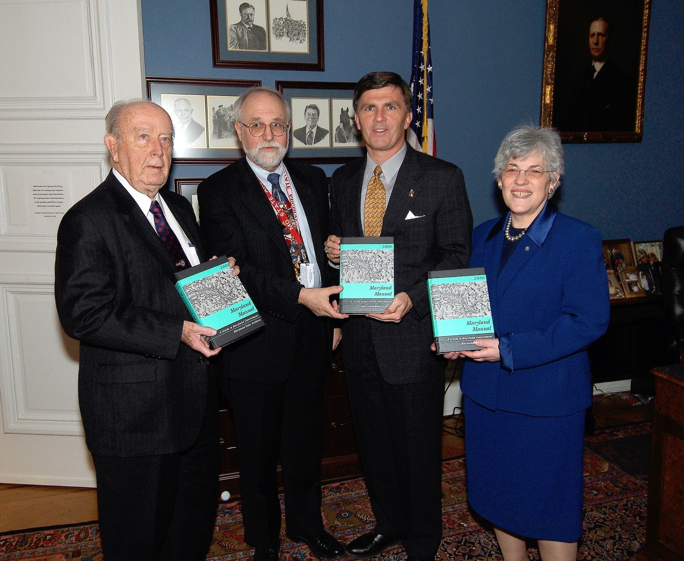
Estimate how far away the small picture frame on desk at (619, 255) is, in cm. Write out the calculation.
Edges: (603, 255), (634, 255)
True size ≈ 23.2 cm
Size in pixels = 634 - 603 = 31 px
Focal length ≈ 520 px
Depth = focal length * true size / size in pixels = 520 * 23.2 / 31 = 389.2 cm
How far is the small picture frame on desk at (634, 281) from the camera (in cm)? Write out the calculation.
Edges: (626, 266), (636, 297)
True size ≈ 24.0 cm
Size in pixels = sqrt((636 - 626)^2 + (297 - 266)^2) = 33 px
Depth = focal length * true size / size in pixels = 520 * 24.0 / 33 = 378.2 cm
